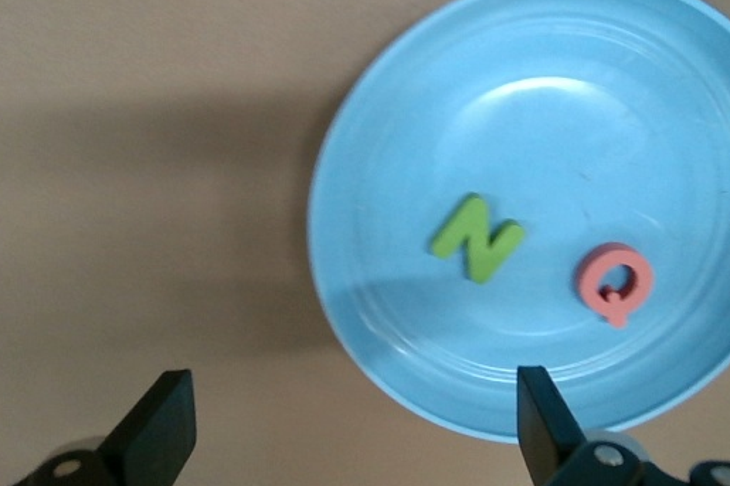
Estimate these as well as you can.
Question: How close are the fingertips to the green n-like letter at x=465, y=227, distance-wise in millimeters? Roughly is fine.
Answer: about 87 millimeters

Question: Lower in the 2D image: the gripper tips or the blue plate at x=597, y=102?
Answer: the gripper tips

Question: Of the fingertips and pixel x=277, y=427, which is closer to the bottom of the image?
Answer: pixel x=277, y=427

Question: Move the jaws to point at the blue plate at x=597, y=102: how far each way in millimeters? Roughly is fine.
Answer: right: 96 millimeters, up: 84 millimeters

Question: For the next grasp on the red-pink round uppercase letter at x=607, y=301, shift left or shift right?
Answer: right

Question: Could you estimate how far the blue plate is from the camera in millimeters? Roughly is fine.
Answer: about 225 millimeters

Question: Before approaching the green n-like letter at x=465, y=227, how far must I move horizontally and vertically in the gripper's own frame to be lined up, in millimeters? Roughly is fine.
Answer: right: 42 millimeters, up: 32 millimeters

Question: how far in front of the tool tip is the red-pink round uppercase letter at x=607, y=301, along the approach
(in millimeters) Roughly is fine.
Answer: about 77 millimeters

